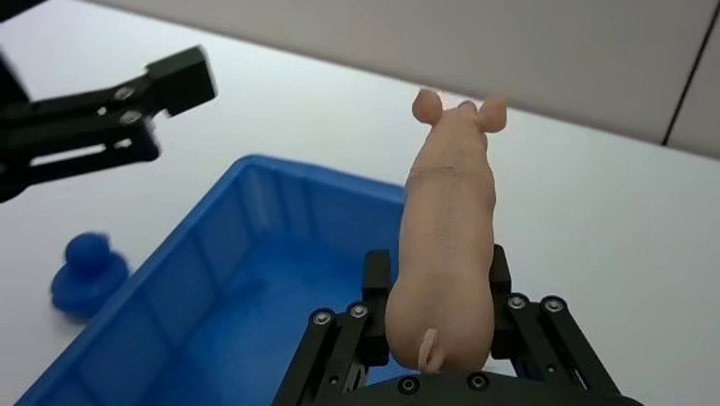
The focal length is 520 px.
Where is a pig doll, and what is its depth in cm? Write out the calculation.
Position in the image: (448, 228)
Opposite edges: (402, 227), (493, 239)
Apparent span = √((493 - 402)² + (239 - 227)²) = 92 px
True span ≈ 2.7 cm
Distance from the camera = focal length · true span / apparent span = 520 · 2.7 / 92 = 15.3 cm
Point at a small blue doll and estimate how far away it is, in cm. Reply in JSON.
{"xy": [86, 270], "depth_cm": 34.2}
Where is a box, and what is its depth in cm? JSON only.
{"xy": [199, 260], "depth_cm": 33.1}
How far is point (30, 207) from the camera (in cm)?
42.3
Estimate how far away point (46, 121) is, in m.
0.146
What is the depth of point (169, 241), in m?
0.310
